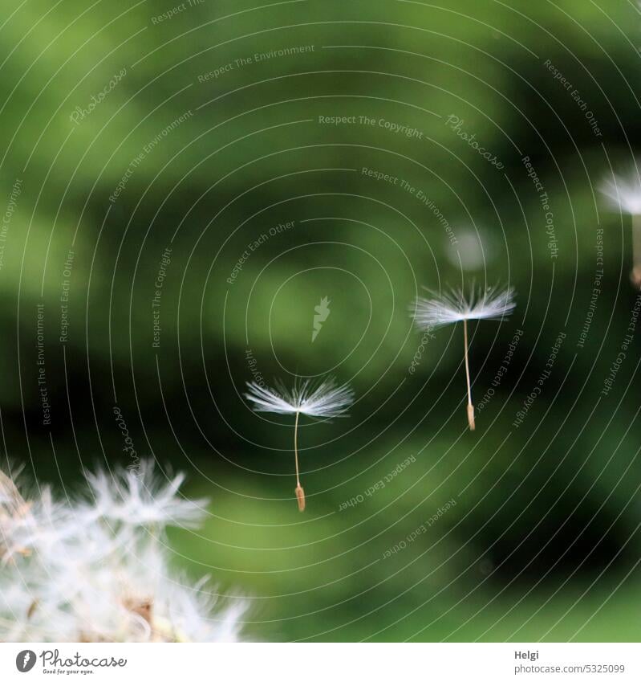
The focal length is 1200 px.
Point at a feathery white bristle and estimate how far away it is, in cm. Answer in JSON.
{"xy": [302, 398], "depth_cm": 14.4}
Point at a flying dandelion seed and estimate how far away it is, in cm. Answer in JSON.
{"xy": [463, 312], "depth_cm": 14.4}
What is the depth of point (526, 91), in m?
0.142
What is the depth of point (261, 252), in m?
0.142
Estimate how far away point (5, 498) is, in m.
0.143
